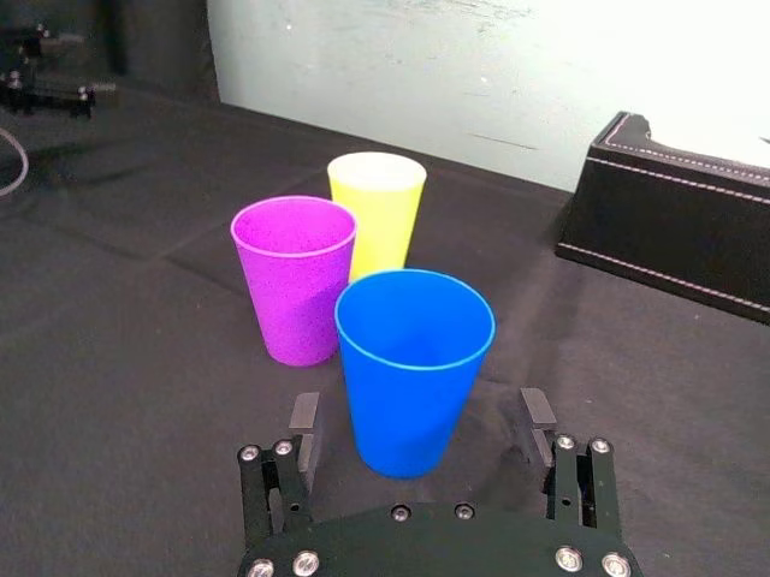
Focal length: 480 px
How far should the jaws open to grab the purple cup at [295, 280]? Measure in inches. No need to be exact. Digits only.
2

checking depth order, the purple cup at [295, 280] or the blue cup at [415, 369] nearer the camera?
blue cup

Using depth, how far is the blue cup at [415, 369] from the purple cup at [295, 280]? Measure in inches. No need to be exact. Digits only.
4

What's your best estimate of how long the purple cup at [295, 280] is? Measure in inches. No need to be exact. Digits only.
4

